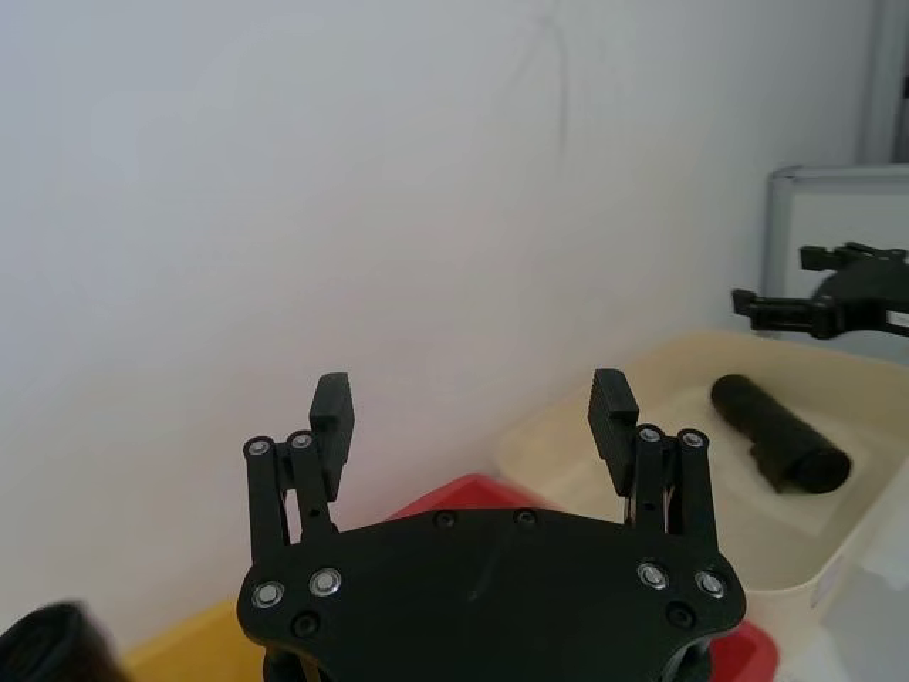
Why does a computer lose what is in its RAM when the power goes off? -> Ordinary RAM is volatile, so it needs constant power to hold its data.
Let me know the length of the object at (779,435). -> About 7.0 in.
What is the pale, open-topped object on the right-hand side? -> A cream plastic tub
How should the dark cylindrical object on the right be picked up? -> Close the fingers gently across its narrower part and lift it straight up until it clears the sides.
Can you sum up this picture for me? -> A black two-fingered gripper is held in front of a pale wall, with coloured tubs below it and another black gripper off to the right.
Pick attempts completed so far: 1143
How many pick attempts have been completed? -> 1143 pick attempts
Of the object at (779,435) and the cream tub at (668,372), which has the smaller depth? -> The object at (779,435).
